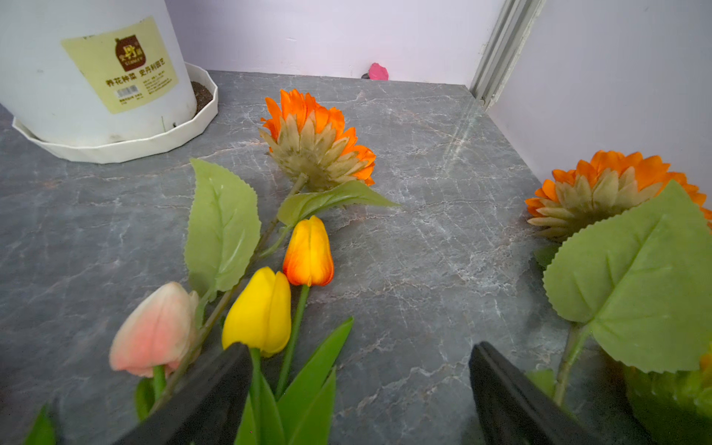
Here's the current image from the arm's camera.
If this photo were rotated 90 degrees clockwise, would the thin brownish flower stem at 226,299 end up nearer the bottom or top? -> top
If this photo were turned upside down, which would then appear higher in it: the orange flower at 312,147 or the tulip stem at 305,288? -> the tulip stem
